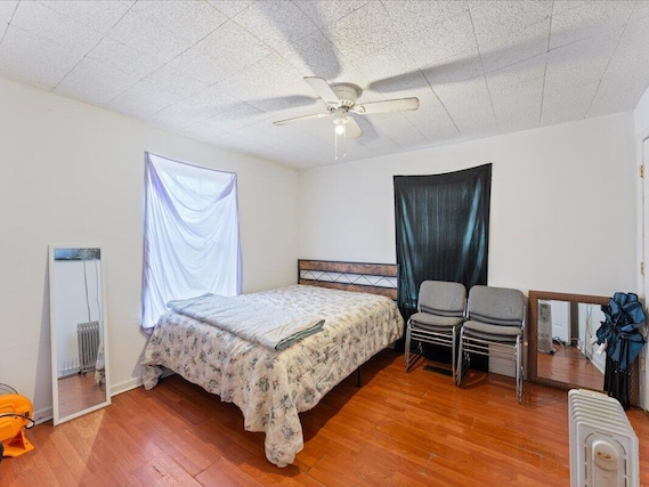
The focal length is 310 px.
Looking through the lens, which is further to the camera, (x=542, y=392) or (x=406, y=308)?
(x=406, y=308)

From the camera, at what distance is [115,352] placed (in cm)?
269

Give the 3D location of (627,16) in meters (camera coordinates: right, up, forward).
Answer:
(1.49, 1.12, 1.58)

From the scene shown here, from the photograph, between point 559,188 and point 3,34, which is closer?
point 3,34

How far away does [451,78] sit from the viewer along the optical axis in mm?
2155

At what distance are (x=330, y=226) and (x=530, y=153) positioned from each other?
8.14 ft

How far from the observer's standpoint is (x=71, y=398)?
2.35m

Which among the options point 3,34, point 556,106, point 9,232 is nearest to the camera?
point 3,34

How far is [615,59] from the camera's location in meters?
1.96

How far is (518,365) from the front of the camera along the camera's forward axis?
107 inches

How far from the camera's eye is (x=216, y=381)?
7.72 feet

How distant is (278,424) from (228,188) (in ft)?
8.80

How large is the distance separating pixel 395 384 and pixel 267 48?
2964 millimetres

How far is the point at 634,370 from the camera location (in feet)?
8.49

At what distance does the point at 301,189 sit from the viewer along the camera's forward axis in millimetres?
4832

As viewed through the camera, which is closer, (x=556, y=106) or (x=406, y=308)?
(x=556, y=106)

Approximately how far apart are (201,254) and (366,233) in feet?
6.97

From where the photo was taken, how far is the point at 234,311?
2.71m

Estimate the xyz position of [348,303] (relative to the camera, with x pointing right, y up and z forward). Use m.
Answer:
(0.24, -0.64, 3.28)

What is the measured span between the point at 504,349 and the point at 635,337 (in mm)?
938

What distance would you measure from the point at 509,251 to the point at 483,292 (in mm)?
507

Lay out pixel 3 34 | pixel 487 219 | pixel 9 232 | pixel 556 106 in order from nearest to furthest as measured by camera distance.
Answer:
pixel 3 34 < pixel 9 232 < pixel 556 106 < pixel 487 219

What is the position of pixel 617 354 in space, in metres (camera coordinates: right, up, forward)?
(2.30, -0.87, 2.53)
